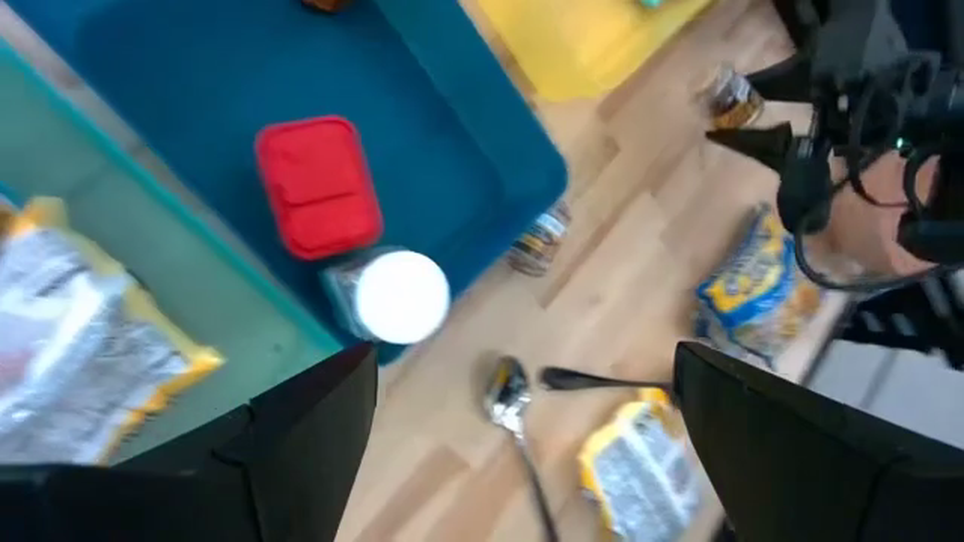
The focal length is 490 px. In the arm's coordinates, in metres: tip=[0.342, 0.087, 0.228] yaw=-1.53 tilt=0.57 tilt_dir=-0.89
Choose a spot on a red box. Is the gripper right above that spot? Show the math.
Red box: pixel (317, 178)
Where the gripper would land: (379, 312)
Error right in the picture ≈ -0.023 m
Error up in the picture ≈ 0.064 m
Picture right, in the arm's axes = (cos(yaw), sin(yaw)) = (cos(-1.53), sin(-1.53)) = (0.041, -0.999)
Picture up, in the arm's axes = (-sin(yaw), cos(yaw)) = (0.999, 0.041)
Move = error right × picture right + error up × picture up = -0.023 × (0.041, -0.999) + 0.064 × (0.999, 0.041) = (0.063, 0.026) m
Goal = tip + move = (0.342, 0.087) + (0.063, 0.026) = (0.405, 0.113) m
Length of the move = √(0.063² + 0.026²) = 0.068 m
Lined up (within 0.02 m)? 0.068 ≥ 0.02, so no
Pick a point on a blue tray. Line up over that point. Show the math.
Blue tray: pixel (208, 68)
Where the gripper would land: (379, 312)
Error right in the picture ≈ -0.073 m
Error up in the picture ≈ 0.139 m
Picture right, in the arm's axes = (cos(yaw), sin(yaw)) = (cos(-1.53), sin(-1.53)) = (0.041, -0.999)
Picture up, in the arm's axes = (-sin(yaw), cos(yaw)) = (0.999, 0.041)
Move = error right × picture right + error up × picture up = -0.073 × (0.041, -0.999) + 0.139 × (0.999, 0.041) = (0.136, 0.079) m
Goal = tip + move = (0.342, 0.087) + (0.136, 0.079) = (0.478, 0.166) m
Length of the move = √(0.136² + 0.079²) = 0.157 m
Lined up before moving (within 0.02 m)? 0.157 ≥ 0.02, so no
